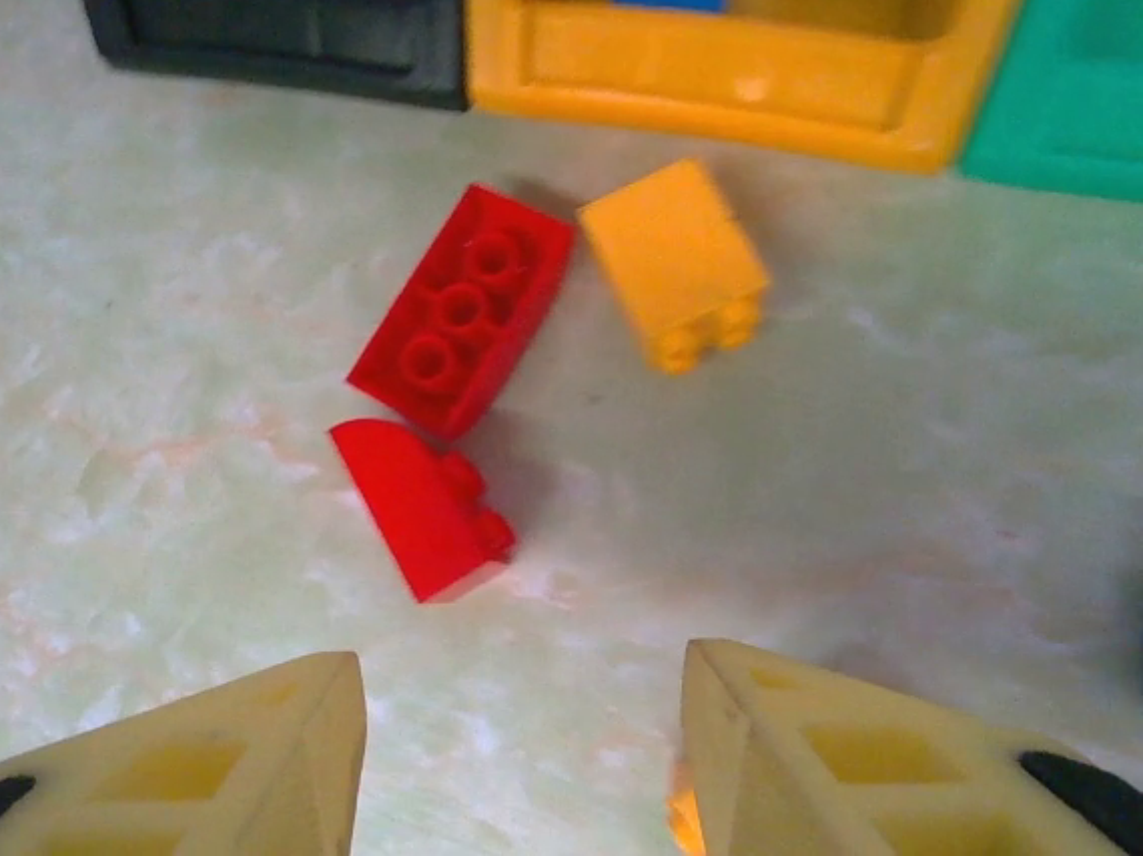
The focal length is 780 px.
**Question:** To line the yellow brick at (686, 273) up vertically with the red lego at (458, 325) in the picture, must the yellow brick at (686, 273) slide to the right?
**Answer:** no

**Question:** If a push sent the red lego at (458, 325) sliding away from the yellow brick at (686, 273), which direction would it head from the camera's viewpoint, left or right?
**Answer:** left

